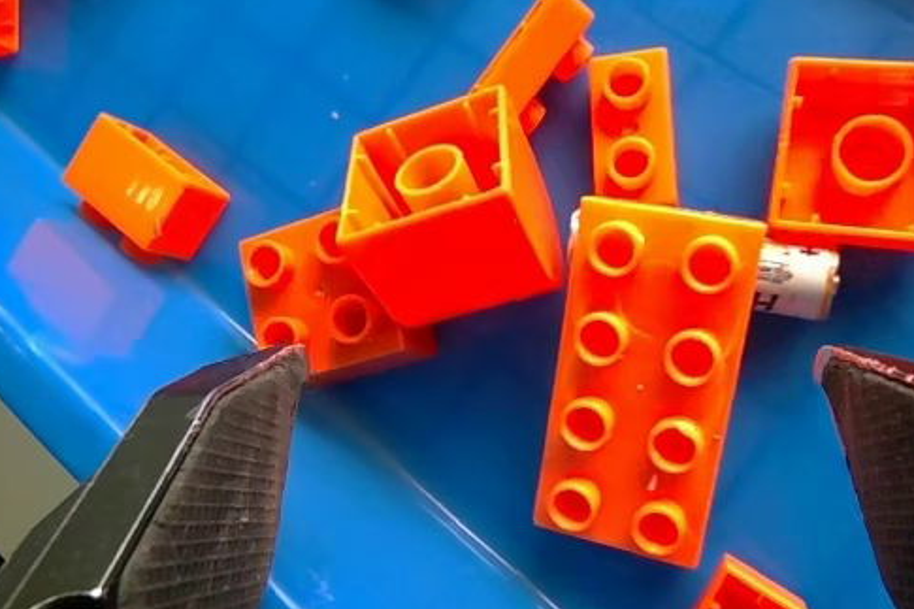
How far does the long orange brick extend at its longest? 6.0 cm
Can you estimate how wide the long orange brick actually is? 3.0 cm
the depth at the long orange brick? 12.9 cm
